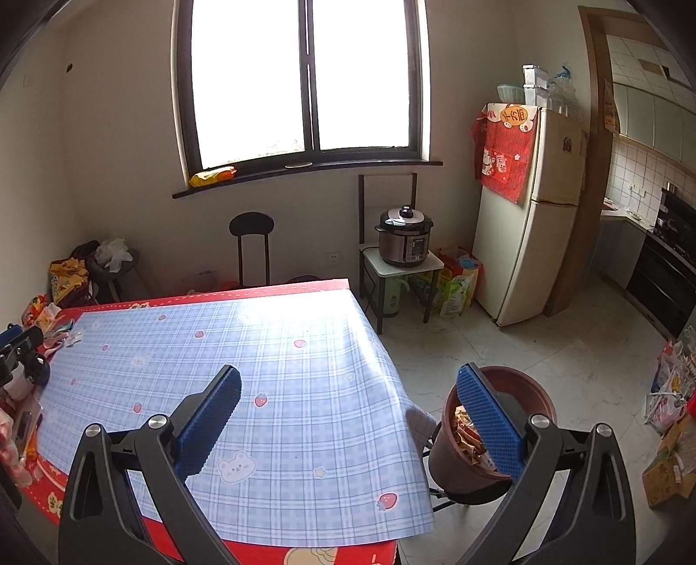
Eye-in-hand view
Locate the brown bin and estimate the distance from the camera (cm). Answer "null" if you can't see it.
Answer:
(x=537, y=397), 44 cm
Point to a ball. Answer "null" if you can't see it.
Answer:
null
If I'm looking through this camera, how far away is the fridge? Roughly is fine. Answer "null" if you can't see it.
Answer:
About 110 cm.
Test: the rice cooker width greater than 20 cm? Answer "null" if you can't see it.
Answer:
Yes.
